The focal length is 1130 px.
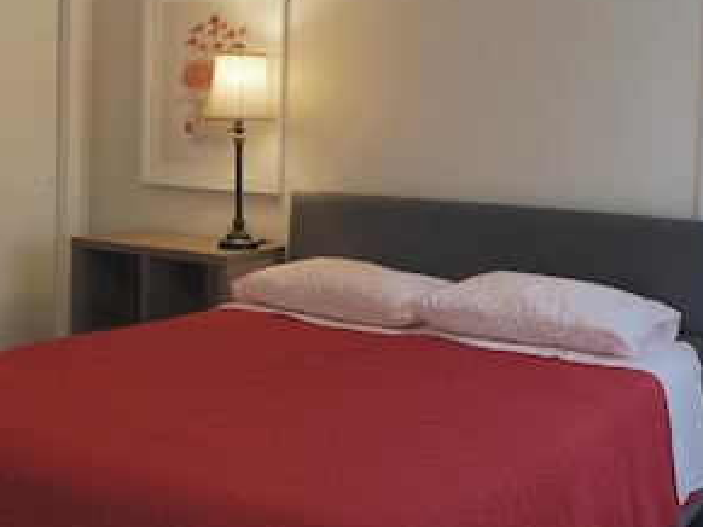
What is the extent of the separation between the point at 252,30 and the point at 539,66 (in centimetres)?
117

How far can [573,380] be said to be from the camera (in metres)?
2.89

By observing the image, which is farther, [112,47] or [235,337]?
[112,47]

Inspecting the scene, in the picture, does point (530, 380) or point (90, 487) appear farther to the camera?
point (530, 380)

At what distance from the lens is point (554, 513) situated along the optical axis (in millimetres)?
2273

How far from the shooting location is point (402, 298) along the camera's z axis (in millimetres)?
3472

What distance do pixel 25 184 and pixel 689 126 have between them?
2590mm

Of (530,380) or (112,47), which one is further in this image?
(112,47)

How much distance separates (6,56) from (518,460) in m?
2.97

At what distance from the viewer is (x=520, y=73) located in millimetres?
3814

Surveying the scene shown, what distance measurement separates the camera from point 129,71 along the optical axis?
15.4 feet

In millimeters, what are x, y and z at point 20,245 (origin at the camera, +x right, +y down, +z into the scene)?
(-1366, -74, 4585)

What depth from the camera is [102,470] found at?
2127 millimetres

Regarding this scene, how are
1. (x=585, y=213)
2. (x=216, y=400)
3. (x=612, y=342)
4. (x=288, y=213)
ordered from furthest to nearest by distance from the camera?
(x=288, y=213), (x=585, y=213), (x=612, y=342), (x=216, y=400)

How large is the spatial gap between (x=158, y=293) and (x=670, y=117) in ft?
6.49

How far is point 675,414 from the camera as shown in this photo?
305cm

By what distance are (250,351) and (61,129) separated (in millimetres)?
2019

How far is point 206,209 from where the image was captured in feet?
15.0

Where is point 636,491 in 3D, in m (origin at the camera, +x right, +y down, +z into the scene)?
(0.65, 0.52, 2.70)

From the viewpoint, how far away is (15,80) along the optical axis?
446cm

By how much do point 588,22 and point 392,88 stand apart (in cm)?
74

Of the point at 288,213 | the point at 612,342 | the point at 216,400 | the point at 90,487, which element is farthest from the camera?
the point at 288,213

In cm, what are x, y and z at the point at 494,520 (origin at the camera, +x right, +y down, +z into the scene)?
(25, 46, 208)
